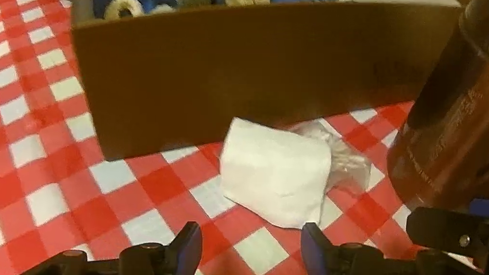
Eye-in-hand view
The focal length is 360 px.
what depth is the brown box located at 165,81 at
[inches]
8.5 in.
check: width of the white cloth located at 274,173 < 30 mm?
No.
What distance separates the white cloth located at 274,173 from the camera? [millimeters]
237 mm.
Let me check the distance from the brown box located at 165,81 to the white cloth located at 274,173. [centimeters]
9.2 cm.
